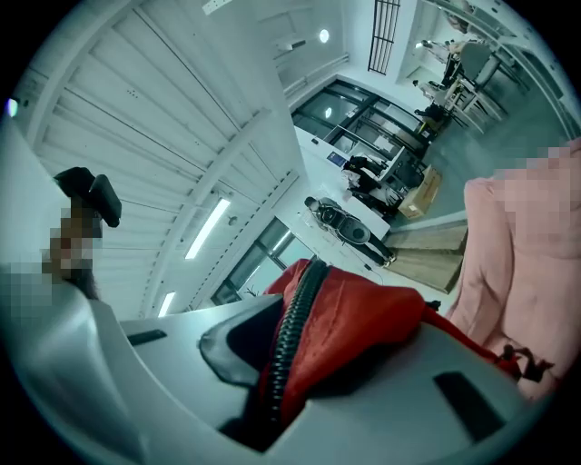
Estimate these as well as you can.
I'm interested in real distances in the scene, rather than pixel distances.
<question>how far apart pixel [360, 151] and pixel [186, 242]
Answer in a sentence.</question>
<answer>Measured point to point, pixel [360, 151] and pixel [186, 242] are 15.7 feet apart.</answer>
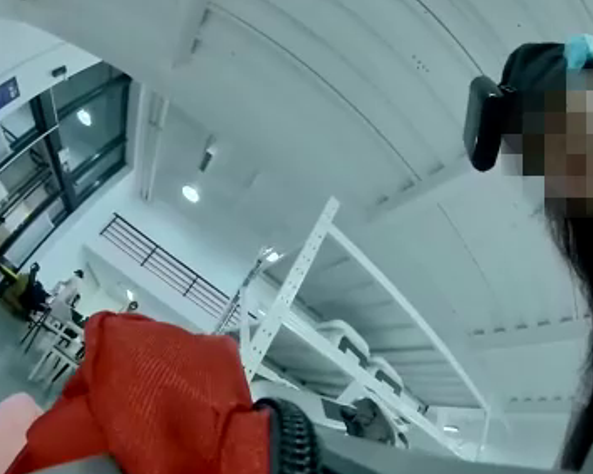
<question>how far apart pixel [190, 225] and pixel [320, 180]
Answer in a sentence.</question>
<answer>Measured point to point, pixel [190, 225] and pixel [320, 180] are 18.8 feet apart.</answer>
